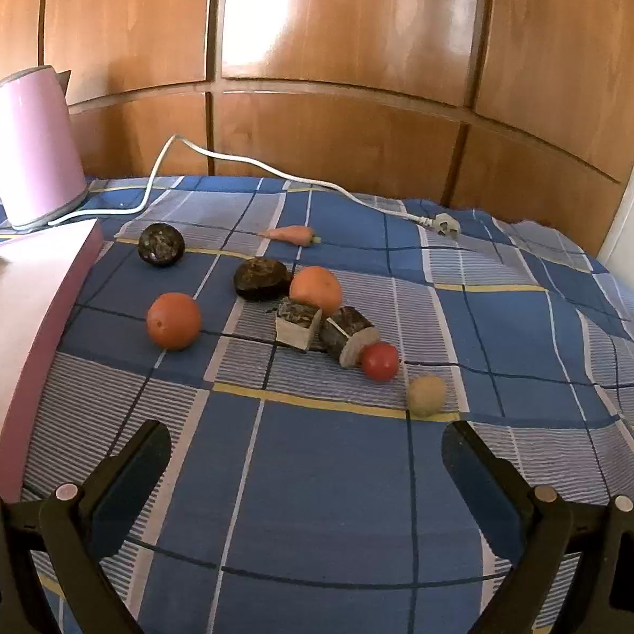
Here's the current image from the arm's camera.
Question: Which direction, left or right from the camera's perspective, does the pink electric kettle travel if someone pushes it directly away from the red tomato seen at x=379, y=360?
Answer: Left.

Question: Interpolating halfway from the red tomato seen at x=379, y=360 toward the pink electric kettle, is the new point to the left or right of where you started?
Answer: Left.

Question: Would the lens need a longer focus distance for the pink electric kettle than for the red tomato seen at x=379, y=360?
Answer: Yes.

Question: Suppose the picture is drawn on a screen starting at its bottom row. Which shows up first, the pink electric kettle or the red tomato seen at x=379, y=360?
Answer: The red tomato.

